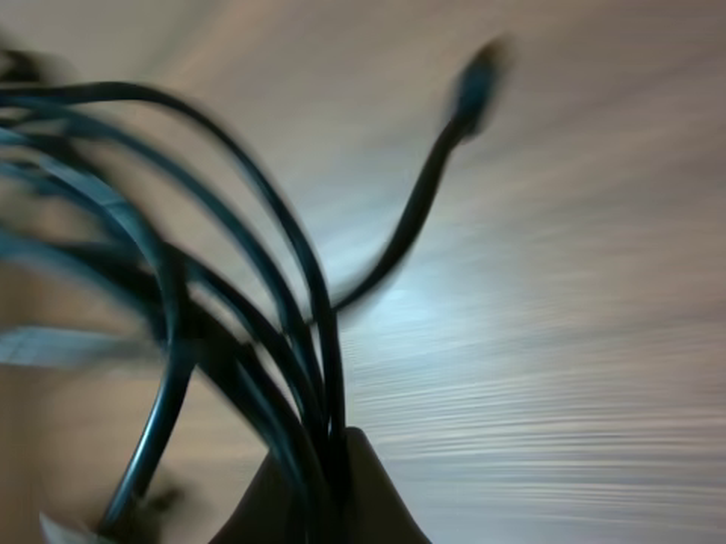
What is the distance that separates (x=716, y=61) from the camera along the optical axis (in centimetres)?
21.3

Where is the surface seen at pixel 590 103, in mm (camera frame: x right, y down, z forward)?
(108, -80, 241)

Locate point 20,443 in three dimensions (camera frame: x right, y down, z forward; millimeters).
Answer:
(-538, 270, 724)

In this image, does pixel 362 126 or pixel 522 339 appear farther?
pixel 362 126

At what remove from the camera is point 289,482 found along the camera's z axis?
2.72 inches

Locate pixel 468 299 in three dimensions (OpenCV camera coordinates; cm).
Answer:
(5.8, 1.6, 28.0)

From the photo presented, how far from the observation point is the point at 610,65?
23.6 centimetres

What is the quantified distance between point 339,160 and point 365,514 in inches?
11.58

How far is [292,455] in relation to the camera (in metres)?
0.077

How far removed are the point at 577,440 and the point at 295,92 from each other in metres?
0.288

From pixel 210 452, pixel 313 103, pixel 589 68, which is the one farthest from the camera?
pixel 210 452

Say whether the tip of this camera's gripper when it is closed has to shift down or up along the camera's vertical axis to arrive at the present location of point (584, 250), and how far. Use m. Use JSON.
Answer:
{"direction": "up", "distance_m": 0.045}

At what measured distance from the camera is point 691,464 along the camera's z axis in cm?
21.9

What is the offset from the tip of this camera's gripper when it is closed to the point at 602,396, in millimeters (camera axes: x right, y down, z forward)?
(120, 24, 145)

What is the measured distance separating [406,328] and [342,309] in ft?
0.169

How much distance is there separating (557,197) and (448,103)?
84mm

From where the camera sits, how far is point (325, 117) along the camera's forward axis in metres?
0.343

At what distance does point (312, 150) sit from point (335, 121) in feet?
0.089

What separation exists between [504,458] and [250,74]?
333mm

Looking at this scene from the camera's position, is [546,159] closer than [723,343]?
No

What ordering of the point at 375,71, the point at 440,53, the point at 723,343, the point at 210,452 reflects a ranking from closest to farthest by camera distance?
the point at 723,343 → the point at 440,53 → the point at 375,71 → the point at 210,452

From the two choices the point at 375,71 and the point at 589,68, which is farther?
the point at 375,71

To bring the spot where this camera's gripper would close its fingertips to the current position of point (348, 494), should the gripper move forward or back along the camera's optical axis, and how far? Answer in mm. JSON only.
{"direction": "back", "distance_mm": 27}

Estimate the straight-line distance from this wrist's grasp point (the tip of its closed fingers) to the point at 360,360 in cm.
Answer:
23.4

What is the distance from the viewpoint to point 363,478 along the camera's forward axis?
7.1 cm

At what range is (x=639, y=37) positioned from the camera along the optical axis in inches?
8.99

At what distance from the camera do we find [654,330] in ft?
0.744
